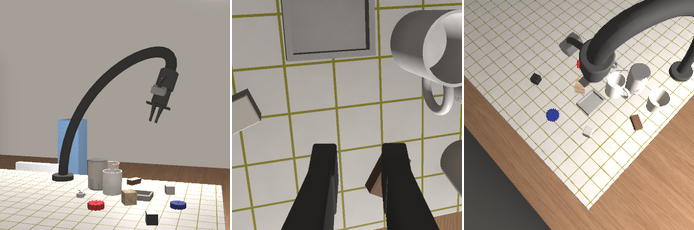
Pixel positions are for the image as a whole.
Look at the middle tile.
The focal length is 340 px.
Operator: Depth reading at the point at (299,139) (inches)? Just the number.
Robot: 14.7
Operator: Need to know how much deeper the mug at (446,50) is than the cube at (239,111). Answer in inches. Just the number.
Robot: 2.3
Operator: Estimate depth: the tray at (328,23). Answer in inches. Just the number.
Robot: 13.5
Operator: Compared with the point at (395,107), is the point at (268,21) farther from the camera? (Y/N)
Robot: N
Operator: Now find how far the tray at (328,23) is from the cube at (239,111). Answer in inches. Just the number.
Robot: 4.9
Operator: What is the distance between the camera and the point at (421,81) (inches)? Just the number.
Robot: 15.3
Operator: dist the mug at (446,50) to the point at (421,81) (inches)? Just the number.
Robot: 1.7
